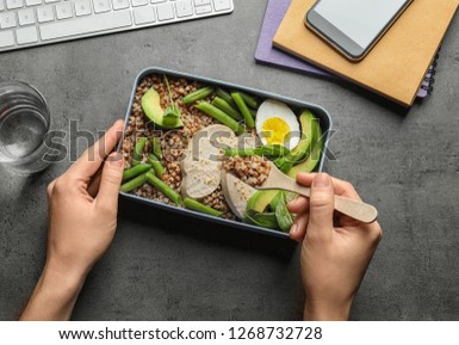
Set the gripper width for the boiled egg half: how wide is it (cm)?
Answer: 4 centimeters
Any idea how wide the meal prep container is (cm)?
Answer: 14 centimeters
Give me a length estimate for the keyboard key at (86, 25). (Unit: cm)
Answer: 9 centimeters
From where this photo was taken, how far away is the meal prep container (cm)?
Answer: 91 centimeters
